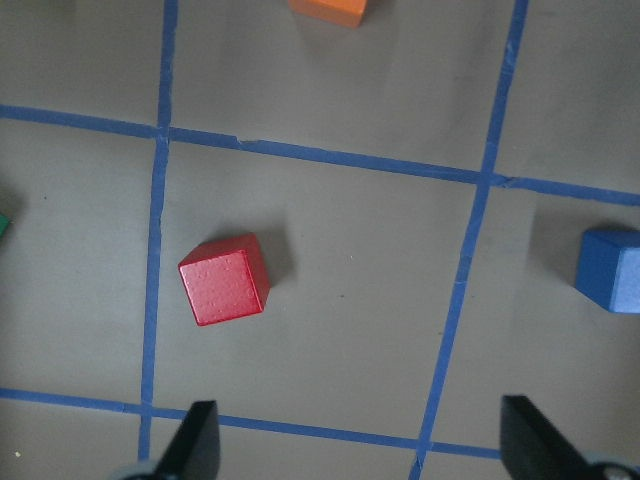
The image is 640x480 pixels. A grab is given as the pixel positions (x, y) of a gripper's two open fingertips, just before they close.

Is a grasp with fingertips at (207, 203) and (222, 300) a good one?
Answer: No

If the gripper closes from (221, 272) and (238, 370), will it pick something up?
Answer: No

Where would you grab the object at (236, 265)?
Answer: [[176, 264], [281, 288]]

